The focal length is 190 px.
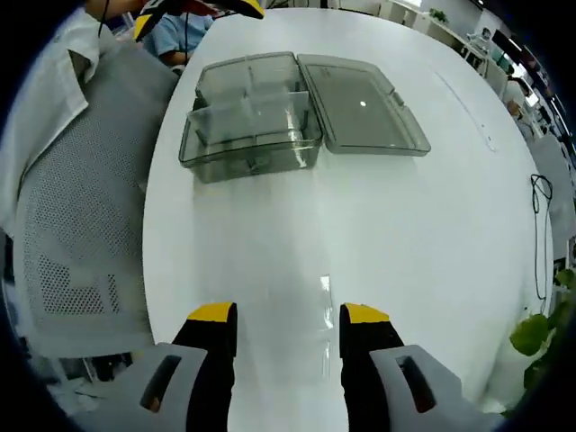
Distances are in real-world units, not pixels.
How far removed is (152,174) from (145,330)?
18.0 cm

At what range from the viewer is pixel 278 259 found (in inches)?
6.08

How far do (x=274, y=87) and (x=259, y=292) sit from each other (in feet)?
0.793

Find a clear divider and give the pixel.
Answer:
(324, 292)

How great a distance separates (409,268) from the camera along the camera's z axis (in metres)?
0.148

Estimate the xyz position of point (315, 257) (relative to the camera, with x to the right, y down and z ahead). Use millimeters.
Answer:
(22, 31, 154)

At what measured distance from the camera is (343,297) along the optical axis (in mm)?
144

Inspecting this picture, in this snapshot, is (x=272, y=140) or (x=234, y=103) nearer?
(x=234, y=103)

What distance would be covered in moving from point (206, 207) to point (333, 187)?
4.72 inches

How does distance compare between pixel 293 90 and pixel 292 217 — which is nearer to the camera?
pixel 292 217

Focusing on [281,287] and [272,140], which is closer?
[281,287]

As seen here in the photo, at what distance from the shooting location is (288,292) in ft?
0.483

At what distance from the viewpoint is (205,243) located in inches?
6.28

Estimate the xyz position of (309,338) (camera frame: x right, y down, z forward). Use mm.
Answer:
(17, 99, 136)

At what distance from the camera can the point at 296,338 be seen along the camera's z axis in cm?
13.6

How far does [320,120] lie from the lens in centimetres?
14.0

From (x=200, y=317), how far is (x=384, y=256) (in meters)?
0.149

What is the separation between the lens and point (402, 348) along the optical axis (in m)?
0.049
